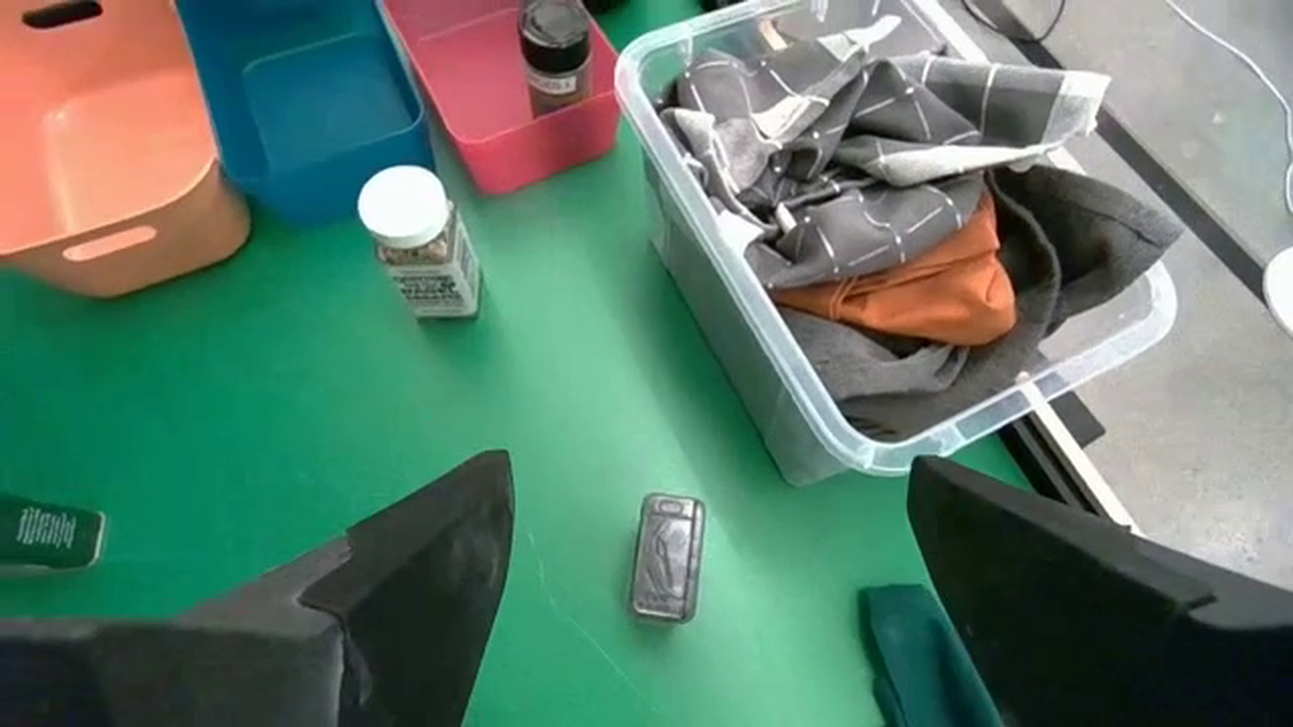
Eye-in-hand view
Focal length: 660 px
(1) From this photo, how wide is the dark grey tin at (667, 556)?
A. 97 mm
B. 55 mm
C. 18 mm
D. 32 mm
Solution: D.
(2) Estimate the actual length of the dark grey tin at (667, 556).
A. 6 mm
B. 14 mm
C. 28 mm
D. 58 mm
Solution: D.
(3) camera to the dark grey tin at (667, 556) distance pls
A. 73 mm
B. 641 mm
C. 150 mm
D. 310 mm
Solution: D.
